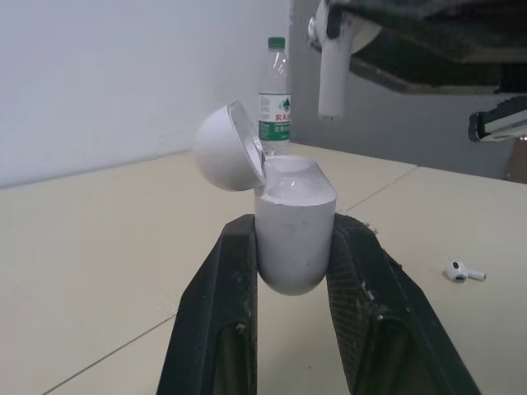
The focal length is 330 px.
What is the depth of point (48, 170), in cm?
51.9
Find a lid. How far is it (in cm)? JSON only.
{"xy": [229, 160], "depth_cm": 7.5}
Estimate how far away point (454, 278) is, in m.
0.266
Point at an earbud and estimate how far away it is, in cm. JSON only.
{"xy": [458, 273], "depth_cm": 26.4}
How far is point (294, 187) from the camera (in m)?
0.078
